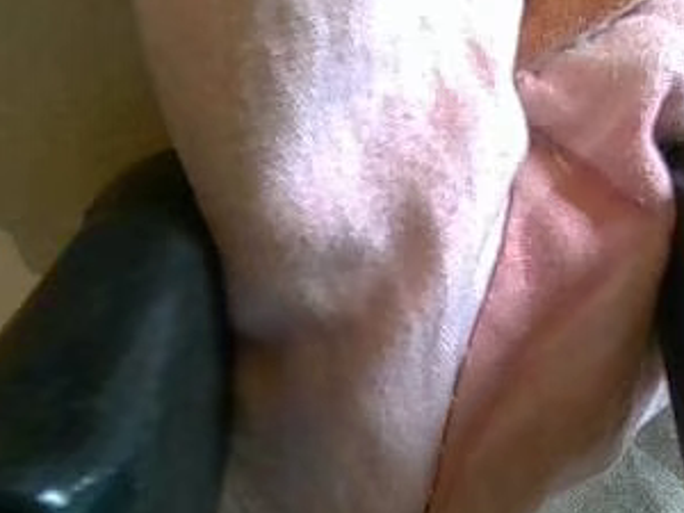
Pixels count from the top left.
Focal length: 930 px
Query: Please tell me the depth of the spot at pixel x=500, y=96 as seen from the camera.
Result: 8.0 centimeters
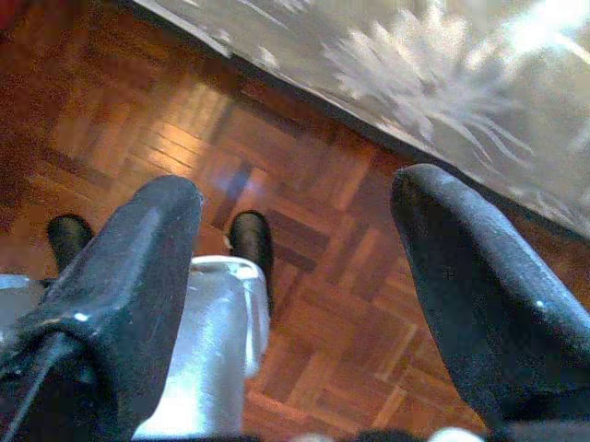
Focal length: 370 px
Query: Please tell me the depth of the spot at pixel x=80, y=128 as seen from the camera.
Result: 61.9 centimeters
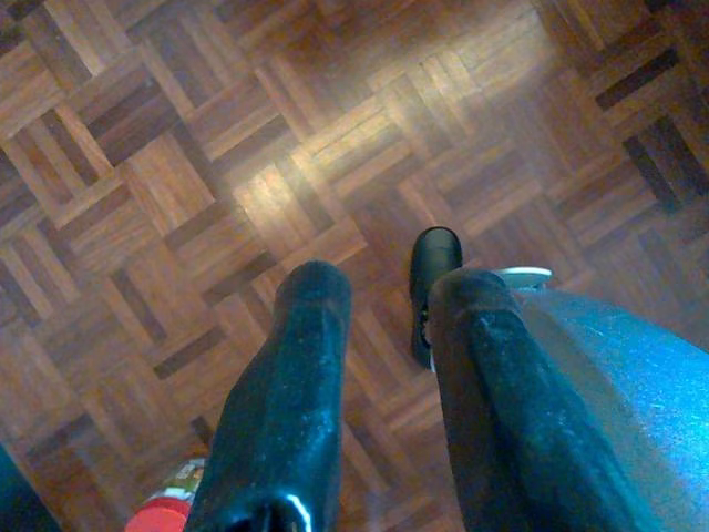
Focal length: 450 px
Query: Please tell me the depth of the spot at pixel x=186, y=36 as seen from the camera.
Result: 63.1 centimeters
